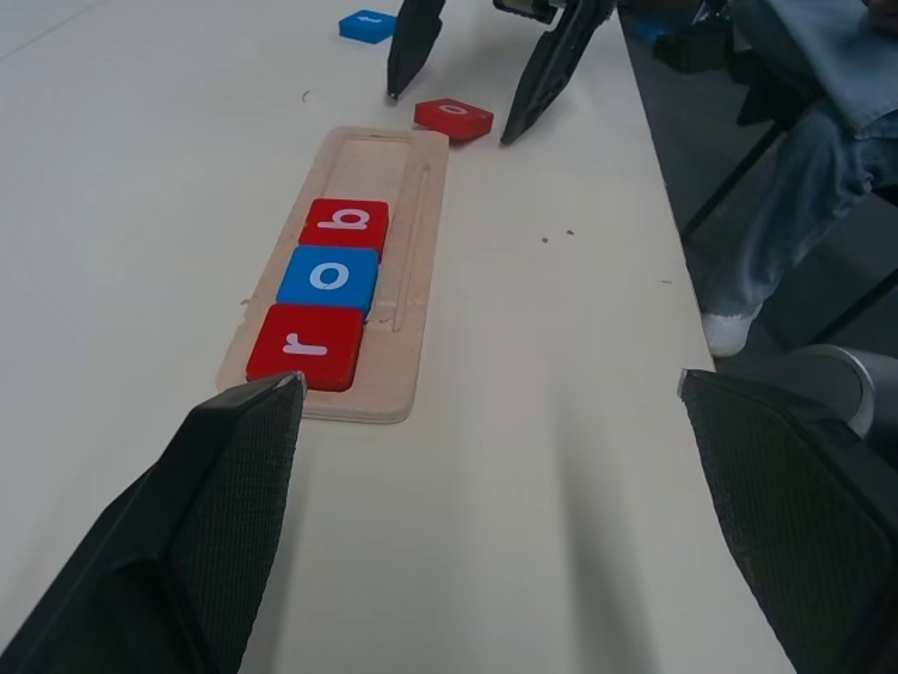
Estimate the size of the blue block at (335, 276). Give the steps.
Real size ≈ 3.5 cm
Opposite edges: (288, 271), (375, 282)
Size in pixels = √((375 − 288)² + (282 − 271)²) = 88 px
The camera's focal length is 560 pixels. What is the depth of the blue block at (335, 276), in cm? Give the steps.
Depth = focal length × real size / size in pixels = 560 × 3.5 / 88 = 22.3 cm
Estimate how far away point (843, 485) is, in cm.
6.5
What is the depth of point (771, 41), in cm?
92.4
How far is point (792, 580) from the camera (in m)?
0.072
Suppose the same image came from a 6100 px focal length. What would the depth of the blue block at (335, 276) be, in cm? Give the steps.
Depth = focal length × real size / size in pixels = 6100 × 3.5 / 88 = 242.6 cm
